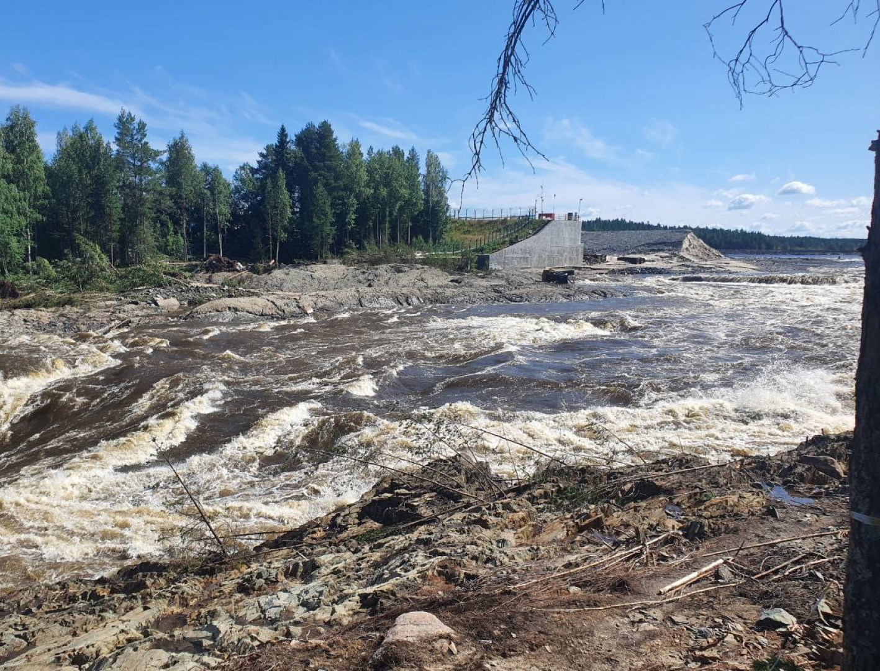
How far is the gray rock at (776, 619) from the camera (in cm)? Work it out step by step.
Endpoints: (757, 620), (796, 619)
Real span: about 21.1 cm
Span in the image = sqrt((796 - 757)^2 + (620 - 619)^2) = 39 px
Focal length: about 580 px
Depth = focal length * real span / span in the image = 580 * 21.1 / 39 = 313.8 cm
